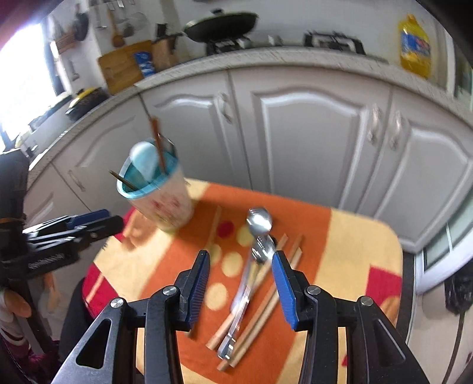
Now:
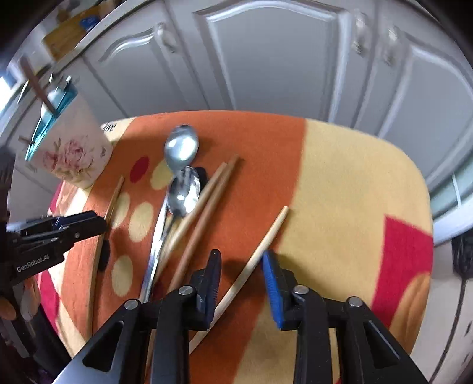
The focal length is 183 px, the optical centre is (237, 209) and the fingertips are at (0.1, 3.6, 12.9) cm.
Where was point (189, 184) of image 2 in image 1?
[268, 246]
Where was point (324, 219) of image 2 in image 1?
[337, 269]
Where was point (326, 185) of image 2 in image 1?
[339, 250]
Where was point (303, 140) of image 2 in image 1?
[329, 222]
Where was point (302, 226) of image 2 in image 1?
[325, 275]
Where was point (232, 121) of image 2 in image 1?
[289, 207]
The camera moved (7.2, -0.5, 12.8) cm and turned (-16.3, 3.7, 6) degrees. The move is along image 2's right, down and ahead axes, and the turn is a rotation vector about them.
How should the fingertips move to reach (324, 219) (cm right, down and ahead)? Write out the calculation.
Same point in image 1: (337, 269)
Lens distortion: too large to triangulate
Estimated depth ~ 12.9 cm
Right of the camera ~ 6.6 cm
Down from the camera ~ 0.7 cm
Offset = (right, down, depth) - fingertips = (6.6, 0.7, 12.9) - (0.1, 3.6, 12.9) = (6.5, -2.9, 0.0) cm
Between the fingers? no
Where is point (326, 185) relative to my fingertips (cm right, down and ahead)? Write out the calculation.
Same point in image 1: (339, 250)
Lens distortion: too large to triangulate
Estimated depth ~ 13.8 cm
Right of the camera ~ 7.4 cm
Down from the camera ~ -2.0 cm
Offset = (right, down, depth) - fingertips = (7.4, -2.0, 13.8) - (0.1, 3.6, 12.9) = (7.3, -5.6, 0.9) cm
Between the fingers? no
